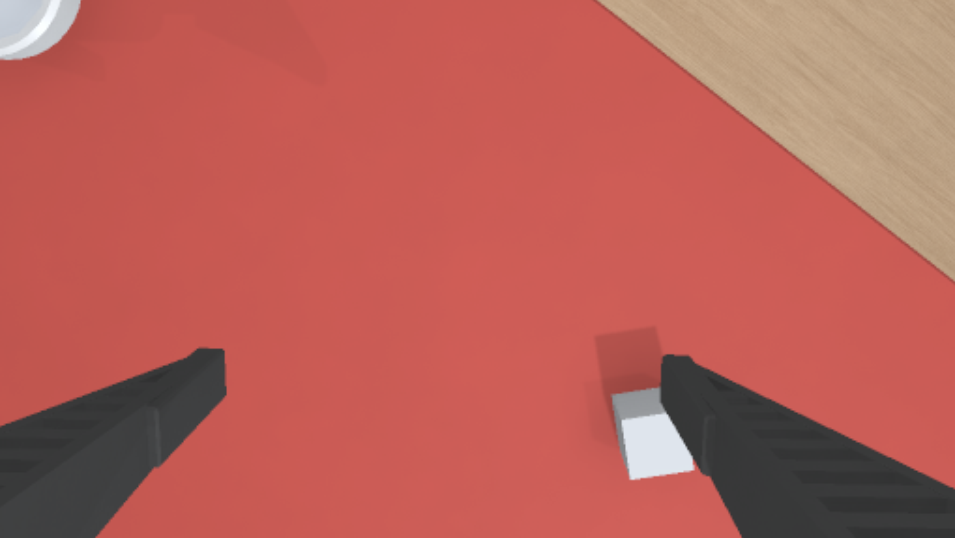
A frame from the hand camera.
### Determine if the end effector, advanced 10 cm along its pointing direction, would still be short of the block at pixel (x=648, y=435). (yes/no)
yes

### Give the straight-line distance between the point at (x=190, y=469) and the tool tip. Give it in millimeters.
343 mm

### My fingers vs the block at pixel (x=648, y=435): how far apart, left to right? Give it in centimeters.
right: 9.7 cm

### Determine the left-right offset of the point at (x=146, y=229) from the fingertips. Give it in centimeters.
left: 19.0 cm

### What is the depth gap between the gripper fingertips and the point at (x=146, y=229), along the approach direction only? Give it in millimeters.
252 mm

